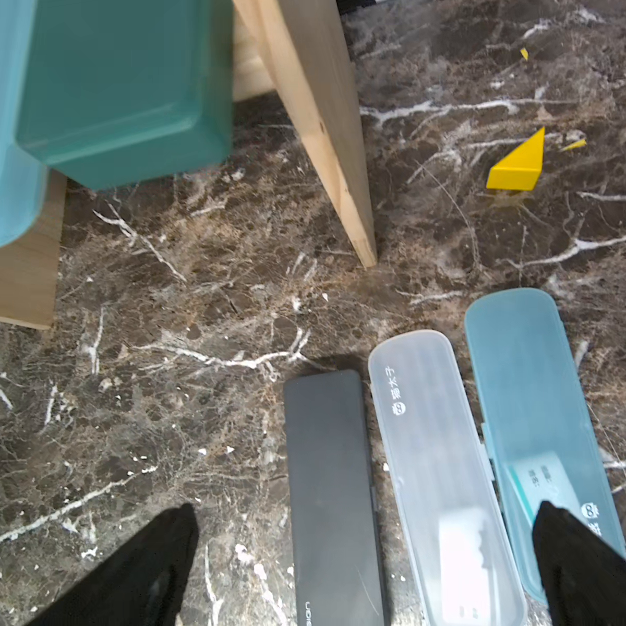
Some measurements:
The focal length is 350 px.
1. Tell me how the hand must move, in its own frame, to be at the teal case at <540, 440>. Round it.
It's 0.14 metres right, 0.11 metres down and 0.14 metres forward.
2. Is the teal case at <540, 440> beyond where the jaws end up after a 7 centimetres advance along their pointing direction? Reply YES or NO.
YES
